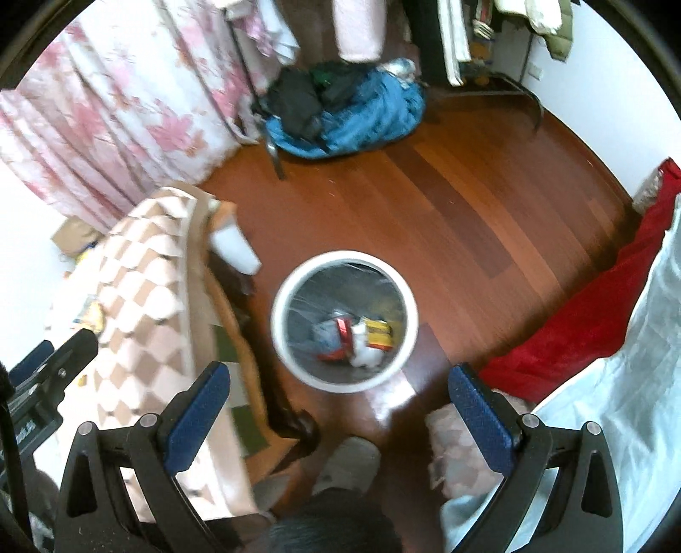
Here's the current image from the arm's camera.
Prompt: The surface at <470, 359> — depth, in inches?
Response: approximately 25.0 inches

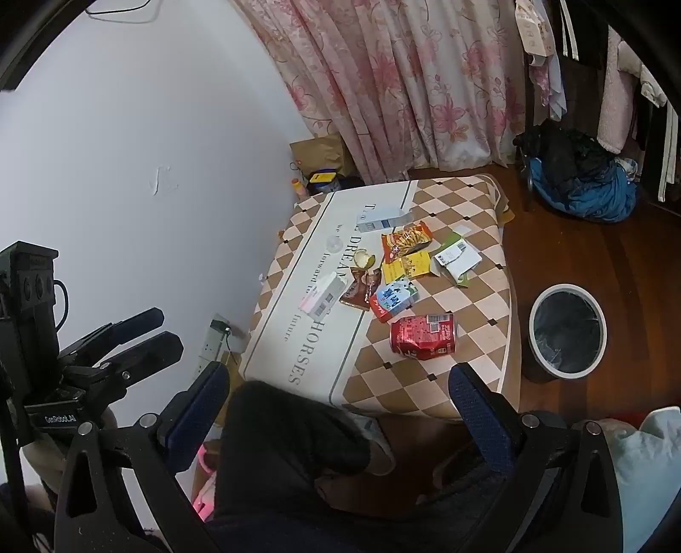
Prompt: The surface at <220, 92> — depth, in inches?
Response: approximately 32.8 inches

